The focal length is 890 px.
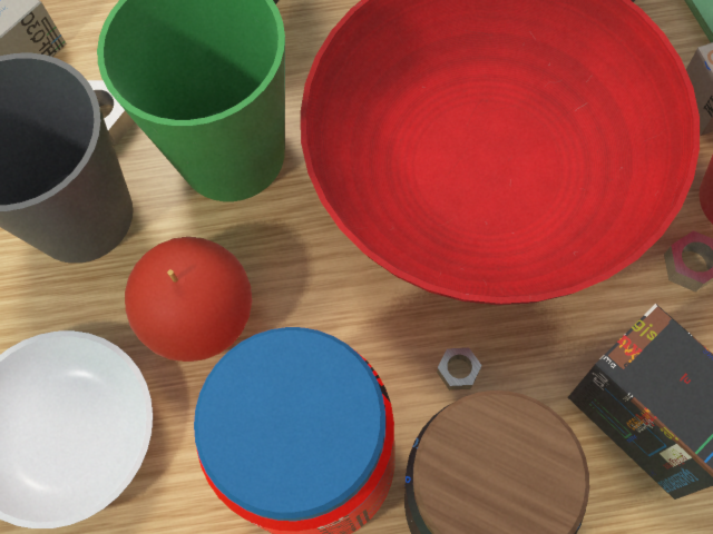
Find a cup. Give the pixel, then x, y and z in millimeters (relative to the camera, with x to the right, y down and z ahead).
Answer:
(203, 80), at (-84, -102, 489)

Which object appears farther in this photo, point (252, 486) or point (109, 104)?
point (109, 104)

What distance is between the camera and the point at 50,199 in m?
0.40

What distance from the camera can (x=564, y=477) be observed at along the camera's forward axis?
336mm

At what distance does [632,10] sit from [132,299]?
0.29 metres

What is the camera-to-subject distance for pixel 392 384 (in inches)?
18.01

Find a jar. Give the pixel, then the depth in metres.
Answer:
(296, 433), 0.340 metres

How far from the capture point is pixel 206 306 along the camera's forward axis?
16.55 inches

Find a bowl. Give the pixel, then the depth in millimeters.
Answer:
(500, 141), 499 millimeters

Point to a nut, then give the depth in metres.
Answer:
(462, 356), 0.453 metres

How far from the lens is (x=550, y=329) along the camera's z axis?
46.4 cm

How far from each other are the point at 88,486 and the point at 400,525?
0.15 meters

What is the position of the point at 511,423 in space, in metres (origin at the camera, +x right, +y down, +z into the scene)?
(0.060, 0.060, 0.344)

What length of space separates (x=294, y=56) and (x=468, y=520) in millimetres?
306

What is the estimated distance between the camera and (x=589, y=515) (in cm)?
43.0

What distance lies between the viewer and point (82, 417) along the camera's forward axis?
0.45 metres

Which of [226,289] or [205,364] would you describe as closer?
[226,289]

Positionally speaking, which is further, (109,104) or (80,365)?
(109,104)

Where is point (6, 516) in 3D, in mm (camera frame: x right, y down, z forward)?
(-166, 119, 422)

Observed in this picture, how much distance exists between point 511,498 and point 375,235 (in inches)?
6.68

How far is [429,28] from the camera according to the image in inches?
19.67
